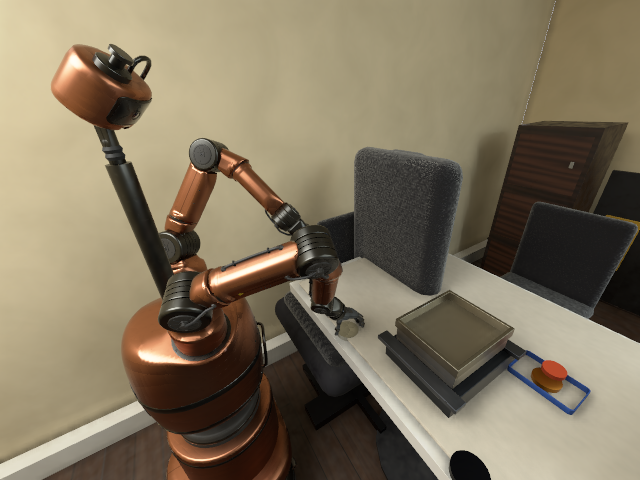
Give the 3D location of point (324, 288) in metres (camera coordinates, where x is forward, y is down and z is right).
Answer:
(0.697, 0.128, 0.012)

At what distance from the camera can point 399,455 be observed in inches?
48.71

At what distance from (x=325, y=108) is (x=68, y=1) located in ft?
3.228

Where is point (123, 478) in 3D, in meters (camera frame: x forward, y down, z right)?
(1.243, 1.125, -0.927)

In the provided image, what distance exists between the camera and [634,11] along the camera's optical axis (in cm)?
166.9

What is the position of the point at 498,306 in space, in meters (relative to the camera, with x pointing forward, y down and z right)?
(1.040, 0.263, 0.705)

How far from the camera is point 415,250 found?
107.6 cm

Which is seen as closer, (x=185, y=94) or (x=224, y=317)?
(x=224, y=317)

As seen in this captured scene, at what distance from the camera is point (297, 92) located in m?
1.272

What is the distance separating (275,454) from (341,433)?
428mm

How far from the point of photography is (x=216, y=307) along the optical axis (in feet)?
1.946

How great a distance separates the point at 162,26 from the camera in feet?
3.113

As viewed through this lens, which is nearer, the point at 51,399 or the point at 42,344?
the point at 42,344

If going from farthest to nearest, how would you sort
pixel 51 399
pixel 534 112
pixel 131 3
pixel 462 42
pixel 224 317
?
pixel 534 112 > pixel 462 42 > pixel 51 399 > pixel 131 3 > pixel 224 317

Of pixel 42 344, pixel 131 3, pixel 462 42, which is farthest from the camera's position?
pixel 462 42

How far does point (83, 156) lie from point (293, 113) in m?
0.871

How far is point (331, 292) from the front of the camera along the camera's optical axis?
717 mm

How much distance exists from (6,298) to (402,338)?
1478 millimetres

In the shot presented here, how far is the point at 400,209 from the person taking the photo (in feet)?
3.562

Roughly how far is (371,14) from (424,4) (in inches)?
14.66

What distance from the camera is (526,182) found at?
6.210 ft

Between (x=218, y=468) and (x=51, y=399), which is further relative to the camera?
(x=51, y=399)

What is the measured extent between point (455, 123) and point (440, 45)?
1.728ft
